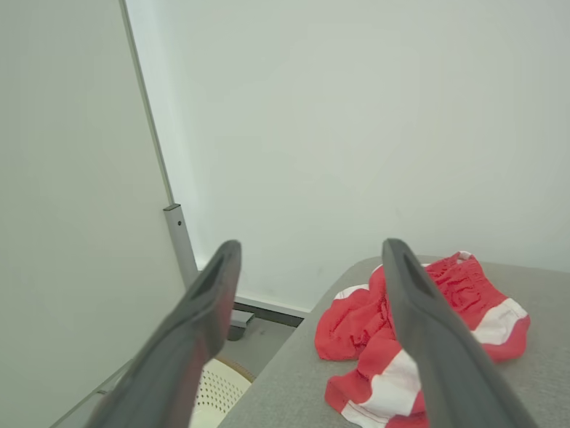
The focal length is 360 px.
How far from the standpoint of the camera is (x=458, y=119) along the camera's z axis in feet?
1.973

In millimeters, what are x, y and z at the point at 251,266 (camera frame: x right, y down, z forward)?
(-87, 143, 950)

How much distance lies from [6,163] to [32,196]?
6.6 cm

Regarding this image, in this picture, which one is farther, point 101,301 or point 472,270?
point 101,301

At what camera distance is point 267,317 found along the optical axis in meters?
0.954

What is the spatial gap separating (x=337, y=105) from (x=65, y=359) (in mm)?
734

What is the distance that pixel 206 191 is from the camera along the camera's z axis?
94.7 cm

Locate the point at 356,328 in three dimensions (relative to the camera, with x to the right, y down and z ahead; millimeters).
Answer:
(78, 125, 372)

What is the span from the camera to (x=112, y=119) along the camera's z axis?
76.4cm

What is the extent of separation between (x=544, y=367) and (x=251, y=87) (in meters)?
0.718

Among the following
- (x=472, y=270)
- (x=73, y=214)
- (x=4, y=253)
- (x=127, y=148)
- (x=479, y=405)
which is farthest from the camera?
(x=127, y=148)

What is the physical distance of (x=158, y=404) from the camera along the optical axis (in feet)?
0.205

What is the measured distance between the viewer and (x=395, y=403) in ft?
0.891

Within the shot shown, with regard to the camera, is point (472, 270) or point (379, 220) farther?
point (379, 220)

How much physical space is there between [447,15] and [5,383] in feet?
3.171

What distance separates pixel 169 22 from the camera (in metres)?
0.851

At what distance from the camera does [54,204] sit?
670 mm
